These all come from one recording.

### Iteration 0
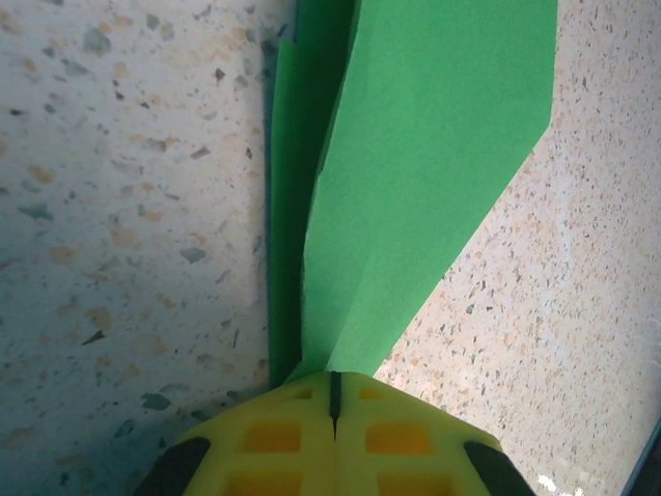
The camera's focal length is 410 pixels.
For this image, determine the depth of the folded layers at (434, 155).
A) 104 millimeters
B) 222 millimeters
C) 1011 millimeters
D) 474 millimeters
A)

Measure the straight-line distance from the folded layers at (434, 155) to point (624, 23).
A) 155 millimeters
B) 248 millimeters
A)

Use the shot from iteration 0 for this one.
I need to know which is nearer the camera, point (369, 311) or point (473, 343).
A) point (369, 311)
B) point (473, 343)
A)

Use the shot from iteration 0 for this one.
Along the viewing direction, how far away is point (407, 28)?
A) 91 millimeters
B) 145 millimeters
A)


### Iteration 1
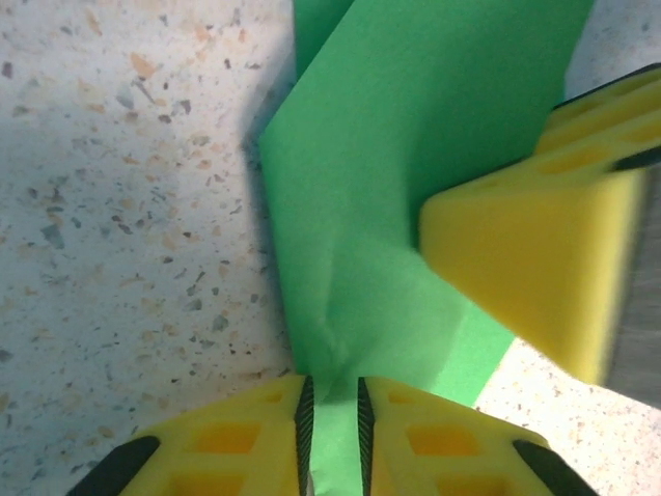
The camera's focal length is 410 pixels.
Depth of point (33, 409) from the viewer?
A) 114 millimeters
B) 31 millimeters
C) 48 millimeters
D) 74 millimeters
D)

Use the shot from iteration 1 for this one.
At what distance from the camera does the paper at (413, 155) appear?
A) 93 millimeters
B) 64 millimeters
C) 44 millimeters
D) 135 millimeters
A)

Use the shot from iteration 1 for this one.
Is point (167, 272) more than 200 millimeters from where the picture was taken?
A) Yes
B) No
B)

